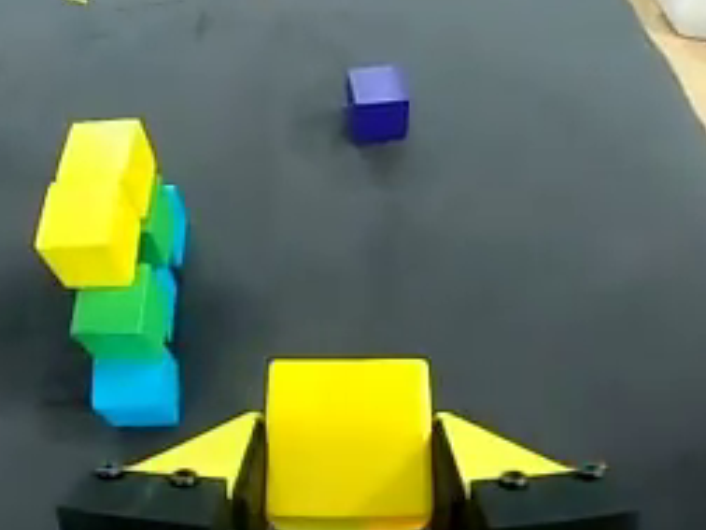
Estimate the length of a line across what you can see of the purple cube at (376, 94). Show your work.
True size ≈ 4.3 cm
Opposite edges: (376, 65), (376, 141)
Size in the image = 141 - 65 = 76 px
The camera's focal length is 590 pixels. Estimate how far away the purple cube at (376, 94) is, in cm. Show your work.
Distance from the camera = focal length × true size / size in the image = 590 × 4.3 / 76 = 33.4 cm
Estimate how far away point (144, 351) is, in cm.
21.9
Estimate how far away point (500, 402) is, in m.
0.247
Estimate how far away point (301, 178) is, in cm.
32.3
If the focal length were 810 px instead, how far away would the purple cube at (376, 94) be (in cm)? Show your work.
Distance from the camera = focal length × true size / size in the image = 810 × 4.3 / 76 = 45.8 cm
